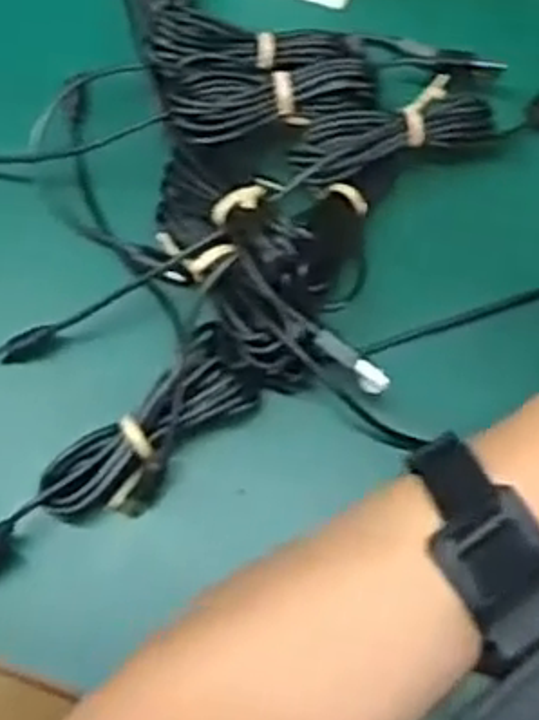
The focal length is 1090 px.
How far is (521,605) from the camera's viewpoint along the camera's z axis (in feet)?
1.241

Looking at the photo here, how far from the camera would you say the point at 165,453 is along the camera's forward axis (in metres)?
0.430

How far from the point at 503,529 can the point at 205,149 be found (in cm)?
19.5

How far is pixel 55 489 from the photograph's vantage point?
42.9 centimetres

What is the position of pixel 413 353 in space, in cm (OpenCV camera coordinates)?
(6.0, -0.3, 45.7)

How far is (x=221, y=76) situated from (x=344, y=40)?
70mm

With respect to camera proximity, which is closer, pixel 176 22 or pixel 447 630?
pixel 447 630

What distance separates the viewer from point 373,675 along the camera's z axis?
1.203 feet

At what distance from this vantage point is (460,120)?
449 mm

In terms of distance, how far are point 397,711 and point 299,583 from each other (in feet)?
0.180

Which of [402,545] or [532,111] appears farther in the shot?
[532,111]

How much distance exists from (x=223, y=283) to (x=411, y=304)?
8.2 cm

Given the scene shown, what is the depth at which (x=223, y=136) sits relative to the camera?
0.444 metres

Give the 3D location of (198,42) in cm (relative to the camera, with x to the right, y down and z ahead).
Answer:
(-3.1, -13.5, 45.5)

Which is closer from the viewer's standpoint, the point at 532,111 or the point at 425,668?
the point at 425,668

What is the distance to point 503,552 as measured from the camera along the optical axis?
1.204 ft

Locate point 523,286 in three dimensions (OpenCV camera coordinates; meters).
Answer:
(0.108, -0.031, 0.459)

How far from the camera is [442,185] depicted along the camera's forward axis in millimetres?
465

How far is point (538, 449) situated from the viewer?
1.254ft

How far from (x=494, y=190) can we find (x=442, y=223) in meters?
0.031

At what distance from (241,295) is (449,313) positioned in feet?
0.306
